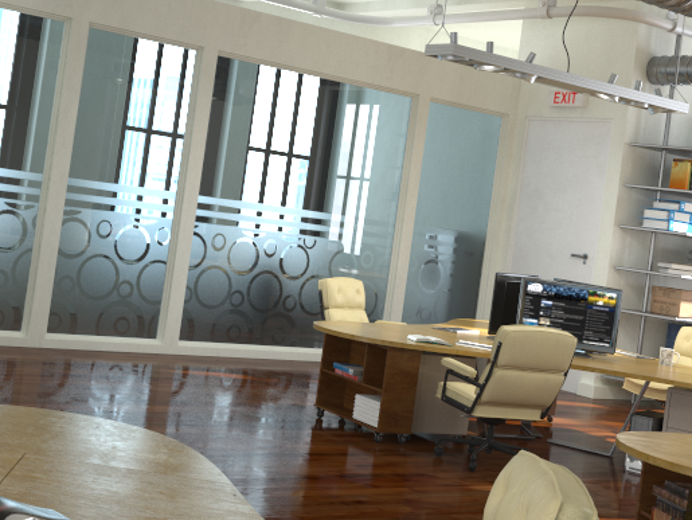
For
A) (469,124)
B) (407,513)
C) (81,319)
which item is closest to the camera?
(407,513)

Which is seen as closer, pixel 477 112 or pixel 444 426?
pixel 444 426

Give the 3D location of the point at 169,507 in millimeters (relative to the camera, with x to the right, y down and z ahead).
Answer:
(-473, 660, 3217)

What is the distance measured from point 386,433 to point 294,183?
401 cm

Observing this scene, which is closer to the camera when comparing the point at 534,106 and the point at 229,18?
the point at 229,18

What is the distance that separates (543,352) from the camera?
8238mm

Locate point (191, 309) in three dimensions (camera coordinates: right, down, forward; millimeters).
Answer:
(-1542, 498, 11867)

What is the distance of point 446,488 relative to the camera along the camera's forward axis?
300 inches

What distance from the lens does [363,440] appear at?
879 cm

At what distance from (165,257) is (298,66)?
2.46m

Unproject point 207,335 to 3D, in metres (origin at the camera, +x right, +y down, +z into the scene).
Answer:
(-1.40, 0.76, 12.04)

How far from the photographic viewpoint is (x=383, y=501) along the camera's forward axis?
275 inches

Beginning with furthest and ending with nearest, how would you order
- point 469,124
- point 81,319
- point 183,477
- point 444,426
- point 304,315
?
1. point 469,124
2. point 304,315
3. point 81,319
4. point 444,426
5. point 183,477

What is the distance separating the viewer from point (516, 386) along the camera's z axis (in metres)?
8.27

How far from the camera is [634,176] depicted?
13.5 m

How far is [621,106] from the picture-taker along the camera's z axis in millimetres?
13402

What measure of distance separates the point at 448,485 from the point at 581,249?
6489mm

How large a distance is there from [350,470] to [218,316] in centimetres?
467

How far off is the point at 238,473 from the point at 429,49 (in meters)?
3.80

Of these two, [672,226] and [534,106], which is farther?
[534,106]

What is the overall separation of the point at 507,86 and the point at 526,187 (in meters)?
1.21

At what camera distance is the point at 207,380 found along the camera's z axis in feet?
34.0

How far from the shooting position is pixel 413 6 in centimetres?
1515
